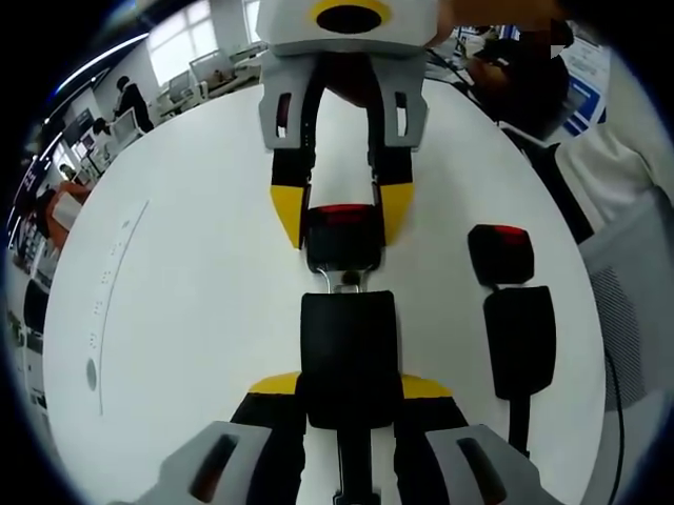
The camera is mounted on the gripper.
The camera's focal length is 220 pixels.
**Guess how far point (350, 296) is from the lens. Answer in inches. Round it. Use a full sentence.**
The camera is separated from point (350, 296) by 4 in.

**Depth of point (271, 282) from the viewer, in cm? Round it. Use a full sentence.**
The distance from the camera to point (271, 282) is 15 cm.

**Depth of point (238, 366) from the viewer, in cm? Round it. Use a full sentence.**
From the viewpoint of this photo, point (238, 366) is 12 cm away.

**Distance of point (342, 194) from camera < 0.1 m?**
No.

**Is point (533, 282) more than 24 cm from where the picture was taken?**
No.

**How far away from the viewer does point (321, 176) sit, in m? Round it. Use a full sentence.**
Measured from the camera, point (321, 176) is 0.20 m away.

